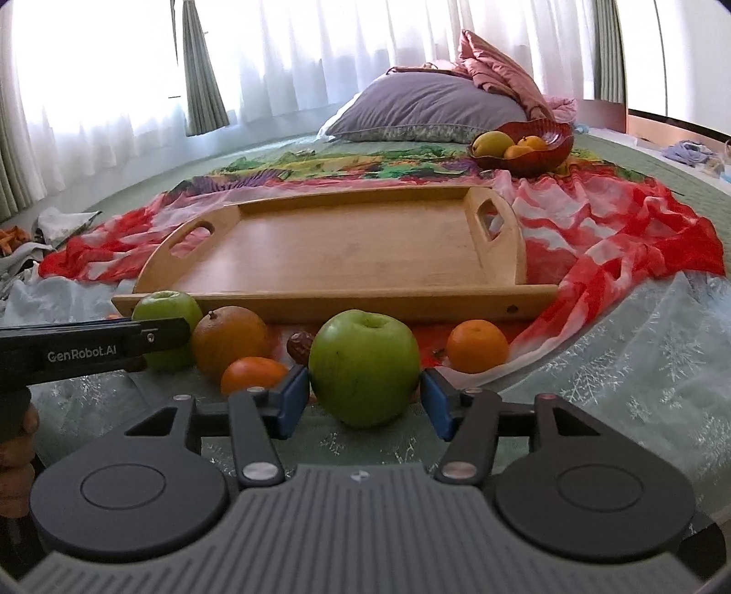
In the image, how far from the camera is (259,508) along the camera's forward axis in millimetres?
46

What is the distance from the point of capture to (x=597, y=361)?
156 mm

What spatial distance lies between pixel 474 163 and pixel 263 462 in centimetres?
59.7

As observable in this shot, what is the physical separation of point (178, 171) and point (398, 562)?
1.68m

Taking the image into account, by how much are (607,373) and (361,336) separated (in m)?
0.14

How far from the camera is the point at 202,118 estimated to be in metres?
1.51

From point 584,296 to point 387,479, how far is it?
20.3 centimetres

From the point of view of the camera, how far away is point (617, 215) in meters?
0.34

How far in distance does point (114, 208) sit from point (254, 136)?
43.65 inches

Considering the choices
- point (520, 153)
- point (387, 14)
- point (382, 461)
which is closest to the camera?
point (382, 461)

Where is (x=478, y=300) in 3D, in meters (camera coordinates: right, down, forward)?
(0.072, 0.006, 0.205)

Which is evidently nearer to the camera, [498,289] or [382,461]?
[382,461]

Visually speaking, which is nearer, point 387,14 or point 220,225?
point 220,225

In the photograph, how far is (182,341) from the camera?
0.630ft

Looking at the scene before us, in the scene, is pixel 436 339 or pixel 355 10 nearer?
pixel 436 339

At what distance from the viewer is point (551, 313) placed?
0.617 ft

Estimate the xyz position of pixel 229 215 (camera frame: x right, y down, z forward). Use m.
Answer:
(-0.183, -0.104, 0.436)

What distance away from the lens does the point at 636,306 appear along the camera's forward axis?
188mm

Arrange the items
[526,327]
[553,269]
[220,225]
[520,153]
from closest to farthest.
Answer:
[526,327], [553,269], [220,225], [520,153]

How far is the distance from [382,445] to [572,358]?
113mm

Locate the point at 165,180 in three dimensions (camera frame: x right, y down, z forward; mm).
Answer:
(-783, -440, 1140)

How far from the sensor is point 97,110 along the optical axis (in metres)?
0.95

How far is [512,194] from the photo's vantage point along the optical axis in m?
0.39
